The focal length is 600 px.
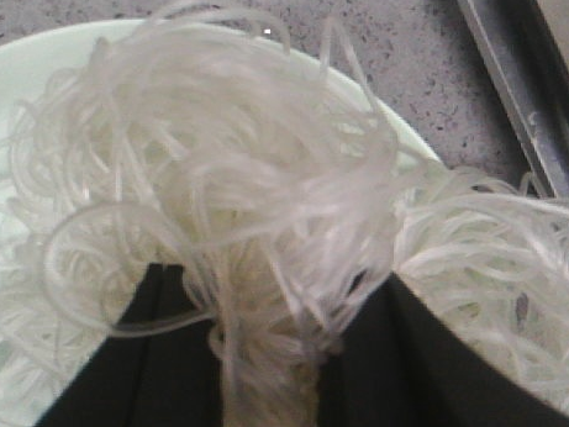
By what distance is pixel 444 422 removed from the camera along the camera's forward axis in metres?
0.075

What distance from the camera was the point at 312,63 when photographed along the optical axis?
15.9 centimetres

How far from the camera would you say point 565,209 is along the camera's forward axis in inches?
6.18

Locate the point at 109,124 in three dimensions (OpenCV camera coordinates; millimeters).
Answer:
(-36, -18, 123)

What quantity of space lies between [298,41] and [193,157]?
8.6 centimetres

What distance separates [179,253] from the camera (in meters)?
0.105

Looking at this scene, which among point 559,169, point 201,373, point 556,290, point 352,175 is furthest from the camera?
point 559,169

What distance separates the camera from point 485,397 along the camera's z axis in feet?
0.248

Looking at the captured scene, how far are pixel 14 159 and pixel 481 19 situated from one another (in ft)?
0.449

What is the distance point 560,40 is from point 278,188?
104 millimetres

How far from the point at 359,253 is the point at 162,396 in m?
0.041

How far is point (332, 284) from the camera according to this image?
0.328 ft

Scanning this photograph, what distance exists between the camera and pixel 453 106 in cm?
19.2

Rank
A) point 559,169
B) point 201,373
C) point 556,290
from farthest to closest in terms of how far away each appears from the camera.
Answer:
1. point 559,169
2. point 556,290
3. point 201,373

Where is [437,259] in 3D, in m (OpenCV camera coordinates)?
(0.033, 0.010, 0.133)

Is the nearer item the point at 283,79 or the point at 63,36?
the point at 283,79

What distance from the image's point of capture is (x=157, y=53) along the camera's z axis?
12.4 centimetres

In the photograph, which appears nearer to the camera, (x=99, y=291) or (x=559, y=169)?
(x=99, y=291)

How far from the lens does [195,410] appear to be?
0.079 m

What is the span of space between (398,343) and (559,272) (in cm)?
7.2

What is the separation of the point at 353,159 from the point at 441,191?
38mm

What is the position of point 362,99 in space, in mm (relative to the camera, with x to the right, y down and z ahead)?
(21, -31, 161)

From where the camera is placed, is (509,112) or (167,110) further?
(509,112)
